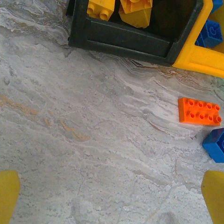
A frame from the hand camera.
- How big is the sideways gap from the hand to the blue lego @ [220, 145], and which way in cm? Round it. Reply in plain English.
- The lateral move that lines the hand up with the blue lego @ [220, 145] is 14 centimeters right.
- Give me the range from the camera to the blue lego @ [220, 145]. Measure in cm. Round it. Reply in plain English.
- The blue lego @ [220, 145] lies at roughly 22 centimeters from the camera.
